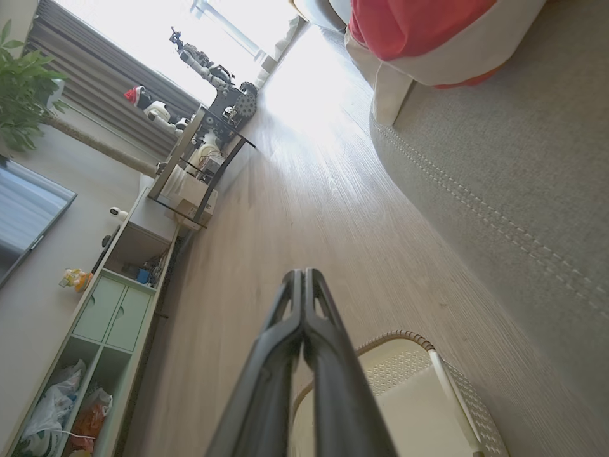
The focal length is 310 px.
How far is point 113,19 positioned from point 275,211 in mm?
3530

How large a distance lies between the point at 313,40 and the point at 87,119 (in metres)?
2.83

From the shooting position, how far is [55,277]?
206.6 cm

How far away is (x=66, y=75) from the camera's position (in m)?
3.47

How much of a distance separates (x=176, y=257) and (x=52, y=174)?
126.2cm

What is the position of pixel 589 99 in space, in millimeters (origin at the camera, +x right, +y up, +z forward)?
(152, 69, 166)

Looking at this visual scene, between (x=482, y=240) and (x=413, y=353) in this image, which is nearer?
(x=482, y=240)

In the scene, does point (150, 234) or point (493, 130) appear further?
point (150, 234)

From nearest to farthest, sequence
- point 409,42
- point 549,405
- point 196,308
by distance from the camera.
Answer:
1. point 409,42
2. point 549,405
3. point 196,308

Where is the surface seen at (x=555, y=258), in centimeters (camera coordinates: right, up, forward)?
(13.6, -1.6, 17.2)

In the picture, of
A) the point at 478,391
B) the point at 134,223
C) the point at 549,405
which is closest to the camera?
the point at 549,405

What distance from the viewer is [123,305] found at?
69.40 inches

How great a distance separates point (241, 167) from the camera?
251.1cm

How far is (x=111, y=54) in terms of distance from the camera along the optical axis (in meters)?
3.44

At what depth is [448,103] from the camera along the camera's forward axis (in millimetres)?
261

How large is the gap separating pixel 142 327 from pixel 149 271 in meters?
0.65

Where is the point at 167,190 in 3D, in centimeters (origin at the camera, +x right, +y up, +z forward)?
(-107.9, 29.9, 247.2)

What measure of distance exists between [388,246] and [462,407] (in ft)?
1.50

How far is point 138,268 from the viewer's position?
241.7 centimetres

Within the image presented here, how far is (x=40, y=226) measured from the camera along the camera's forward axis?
2.27 metres

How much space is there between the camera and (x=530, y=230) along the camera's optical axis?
185 mm

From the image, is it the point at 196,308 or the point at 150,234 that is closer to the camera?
the point at 196,308

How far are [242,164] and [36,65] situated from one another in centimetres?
246.6
